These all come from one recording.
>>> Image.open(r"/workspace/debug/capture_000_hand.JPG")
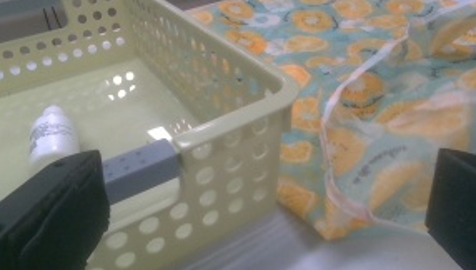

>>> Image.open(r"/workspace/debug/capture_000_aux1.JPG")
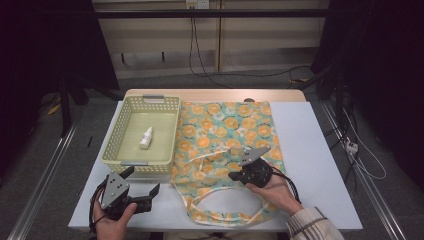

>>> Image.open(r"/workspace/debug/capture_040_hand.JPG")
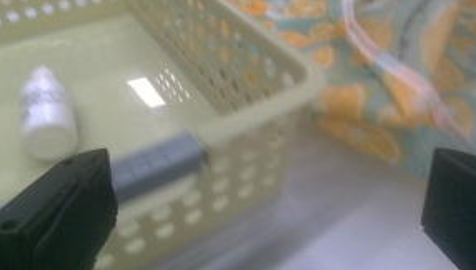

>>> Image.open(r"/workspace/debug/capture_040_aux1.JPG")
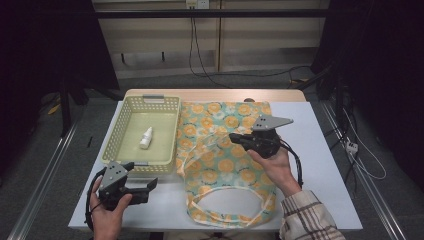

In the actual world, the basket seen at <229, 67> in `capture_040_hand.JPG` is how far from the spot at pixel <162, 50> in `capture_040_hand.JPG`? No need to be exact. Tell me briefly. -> About 11 cm.
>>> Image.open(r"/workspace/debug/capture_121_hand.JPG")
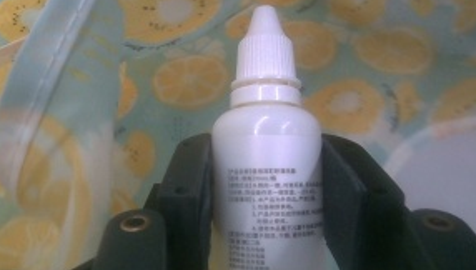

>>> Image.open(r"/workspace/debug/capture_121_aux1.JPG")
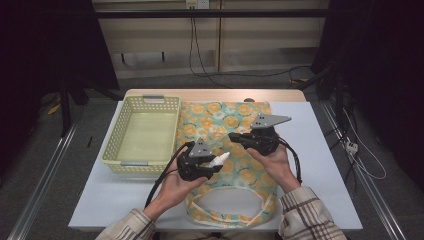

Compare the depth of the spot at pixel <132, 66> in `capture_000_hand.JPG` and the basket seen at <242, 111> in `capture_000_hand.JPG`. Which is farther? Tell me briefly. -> The farther one is the spot at pixel <132, 66> in `capture_000_hand.JPG`.
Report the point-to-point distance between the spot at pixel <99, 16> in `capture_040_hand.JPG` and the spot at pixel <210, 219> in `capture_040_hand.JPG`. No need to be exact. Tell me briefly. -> Somewhere around 26 cm.
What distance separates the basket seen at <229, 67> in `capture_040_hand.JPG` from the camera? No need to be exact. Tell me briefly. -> Around 22 cm.
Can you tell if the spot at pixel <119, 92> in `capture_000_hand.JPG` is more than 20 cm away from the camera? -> Yes.
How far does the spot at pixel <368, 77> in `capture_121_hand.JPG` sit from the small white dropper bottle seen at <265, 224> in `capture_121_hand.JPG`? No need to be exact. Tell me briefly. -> About 17 cm.
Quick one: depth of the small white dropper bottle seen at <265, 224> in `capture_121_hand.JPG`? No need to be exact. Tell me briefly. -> About 7 cm.
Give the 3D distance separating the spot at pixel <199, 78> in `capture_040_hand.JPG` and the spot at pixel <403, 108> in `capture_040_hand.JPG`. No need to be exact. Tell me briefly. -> That's roughly 15 cm.
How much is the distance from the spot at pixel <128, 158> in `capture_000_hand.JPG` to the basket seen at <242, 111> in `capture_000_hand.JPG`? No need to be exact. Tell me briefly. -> Around 5 cm.
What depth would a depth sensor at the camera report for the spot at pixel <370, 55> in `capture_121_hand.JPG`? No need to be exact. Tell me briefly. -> Close to 23 cm.
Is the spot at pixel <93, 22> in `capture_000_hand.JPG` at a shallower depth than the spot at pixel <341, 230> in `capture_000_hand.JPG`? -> No.
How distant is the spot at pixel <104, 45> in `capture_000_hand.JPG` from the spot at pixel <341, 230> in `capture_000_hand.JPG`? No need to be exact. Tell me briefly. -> Roughly 30 cm in a straight line.
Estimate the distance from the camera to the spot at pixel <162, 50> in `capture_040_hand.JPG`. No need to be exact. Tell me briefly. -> Estimated at 31 cm.
